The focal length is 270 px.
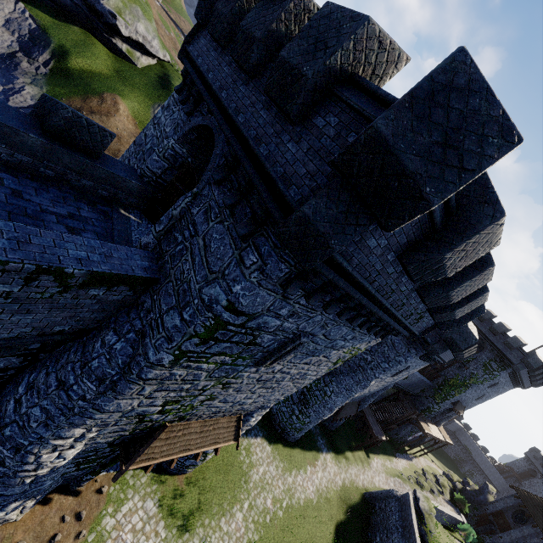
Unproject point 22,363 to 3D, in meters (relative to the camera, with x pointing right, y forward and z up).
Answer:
(-7.15, 7.79, -2.64)

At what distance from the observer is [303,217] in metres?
4.21

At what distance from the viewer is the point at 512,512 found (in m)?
35.6

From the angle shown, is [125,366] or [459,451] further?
[459,451]

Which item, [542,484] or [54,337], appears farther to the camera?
[542,484]

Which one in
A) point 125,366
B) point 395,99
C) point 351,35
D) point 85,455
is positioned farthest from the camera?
point 85,455

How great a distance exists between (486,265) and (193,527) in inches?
692

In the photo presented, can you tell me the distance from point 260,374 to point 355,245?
6.76 m

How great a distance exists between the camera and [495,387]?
40.4 m

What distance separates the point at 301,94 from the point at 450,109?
244cm

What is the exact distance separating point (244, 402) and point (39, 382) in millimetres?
7361

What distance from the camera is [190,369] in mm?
7148

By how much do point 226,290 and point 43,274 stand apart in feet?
10.6

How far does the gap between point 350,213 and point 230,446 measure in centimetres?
1985

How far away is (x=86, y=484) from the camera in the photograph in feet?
38.2

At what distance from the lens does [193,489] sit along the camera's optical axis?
589 inches

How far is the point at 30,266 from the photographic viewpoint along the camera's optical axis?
456 centimetres

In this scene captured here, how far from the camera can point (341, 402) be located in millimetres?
22422

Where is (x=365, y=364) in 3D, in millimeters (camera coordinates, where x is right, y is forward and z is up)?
(7651, 22156, -7582)

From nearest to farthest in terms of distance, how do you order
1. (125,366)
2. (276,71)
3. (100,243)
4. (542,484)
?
(276,71) → (100,243) → (125,366) → (542,484)

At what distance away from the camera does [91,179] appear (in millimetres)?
8062

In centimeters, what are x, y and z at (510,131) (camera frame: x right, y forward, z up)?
(284, 322, 167)

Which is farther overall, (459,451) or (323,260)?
(459,451)
